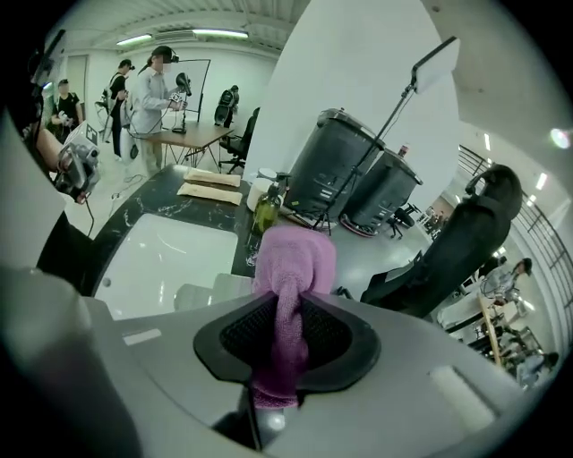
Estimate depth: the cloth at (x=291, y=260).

~4.3in

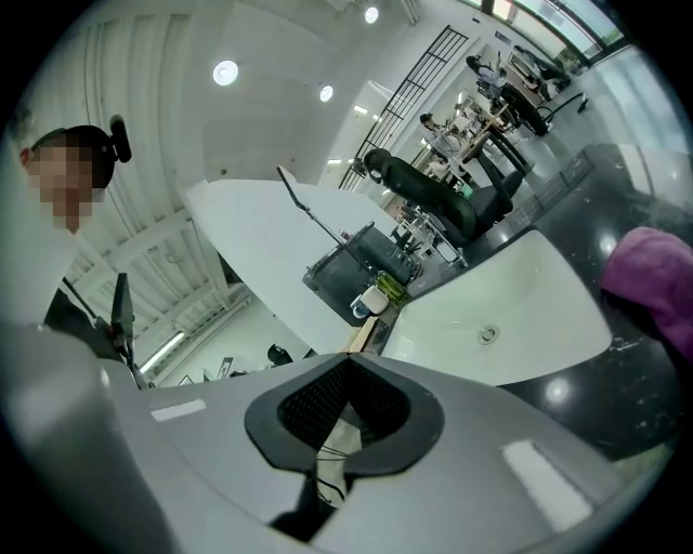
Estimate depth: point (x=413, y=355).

~16.7in

